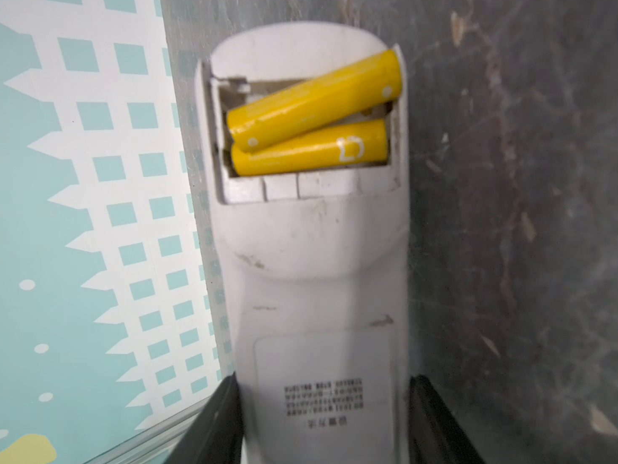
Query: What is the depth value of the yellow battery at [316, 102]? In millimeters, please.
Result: 67 millimeters
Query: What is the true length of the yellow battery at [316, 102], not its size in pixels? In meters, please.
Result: 0.043 meters
